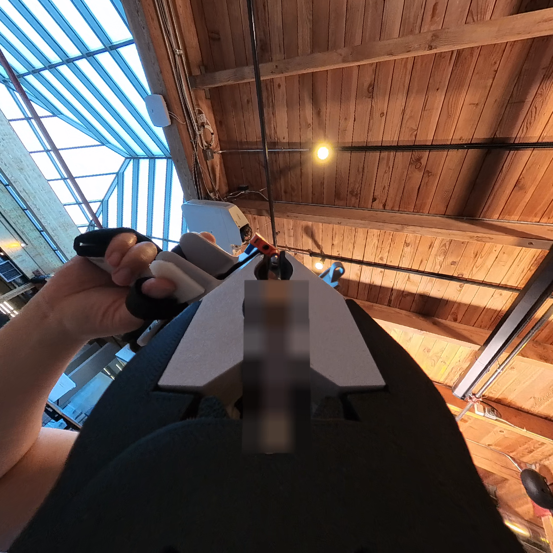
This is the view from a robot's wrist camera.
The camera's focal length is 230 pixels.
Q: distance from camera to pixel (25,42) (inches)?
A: 183 inches from the camera.
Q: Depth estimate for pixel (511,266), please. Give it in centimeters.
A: Approximately 217 centimeters.
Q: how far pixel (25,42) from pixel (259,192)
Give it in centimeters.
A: It comes to 631 centimeters.
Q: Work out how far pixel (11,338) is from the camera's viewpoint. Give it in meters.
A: Pixel (11,338) sits about 0.18 meters away.
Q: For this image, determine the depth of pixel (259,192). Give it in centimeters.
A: Approximately 290 centimeters.
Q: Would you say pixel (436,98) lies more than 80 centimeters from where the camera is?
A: Yes.
